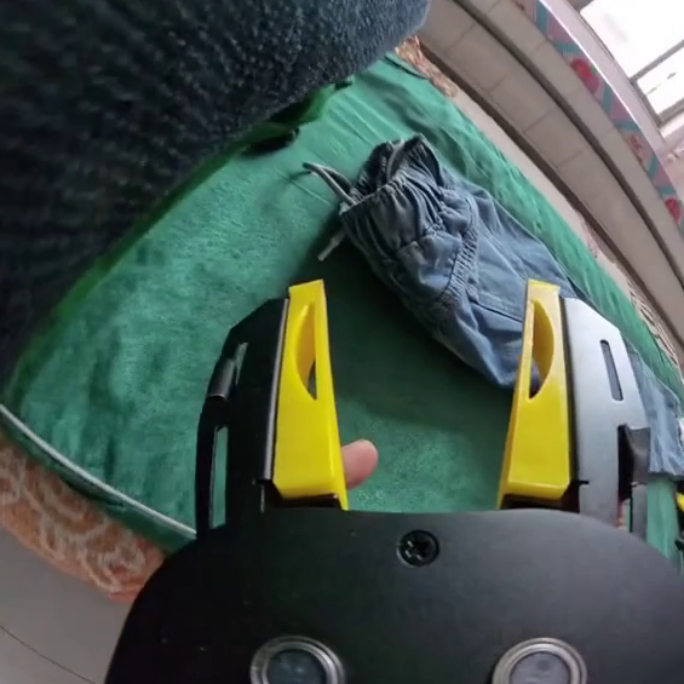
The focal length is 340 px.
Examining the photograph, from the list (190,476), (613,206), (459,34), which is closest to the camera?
(190,476)

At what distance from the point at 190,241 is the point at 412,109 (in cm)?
58.4

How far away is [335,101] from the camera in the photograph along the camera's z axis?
0.50 metres

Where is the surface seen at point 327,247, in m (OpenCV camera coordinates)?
(-0.019, -0.106, 0.379)

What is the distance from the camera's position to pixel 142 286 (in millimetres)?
271

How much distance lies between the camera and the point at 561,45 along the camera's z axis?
0.93 meters

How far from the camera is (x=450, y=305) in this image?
1.109 feet

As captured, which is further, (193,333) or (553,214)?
(553,214)

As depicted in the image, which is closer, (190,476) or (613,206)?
(190,476)

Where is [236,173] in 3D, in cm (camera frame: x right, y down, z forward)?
(-12.9, -18.5, 35.8)

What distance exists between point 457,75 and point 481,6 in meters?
0.38

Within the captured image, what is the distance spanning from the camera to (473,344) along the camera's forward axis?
1.160ft

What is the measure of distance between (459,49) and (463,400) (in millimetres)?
1680

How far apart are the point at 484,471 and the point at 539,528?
0.37 m

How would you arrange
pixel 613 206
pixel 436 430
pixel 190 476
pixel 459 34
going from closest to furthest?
pixel 190 476
pixel 436 430
pixel 459 34
pixel 613 206

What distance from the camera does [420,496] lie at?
0.33 metres

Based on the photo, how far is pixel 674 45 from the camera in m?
1.47

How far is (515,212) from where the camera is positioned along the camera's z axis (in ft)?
2.32

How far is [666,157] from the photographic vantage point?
94.68 inches

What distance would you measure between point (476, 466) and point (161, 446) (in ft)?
1.07

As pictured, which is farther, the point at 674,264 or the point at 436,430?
the point at 674,264

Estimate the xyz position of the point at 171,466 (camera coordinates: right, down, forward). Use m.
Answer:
(-0.131, 0.094, 0.239)

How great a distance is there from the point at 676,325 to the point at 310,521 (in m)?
3.52
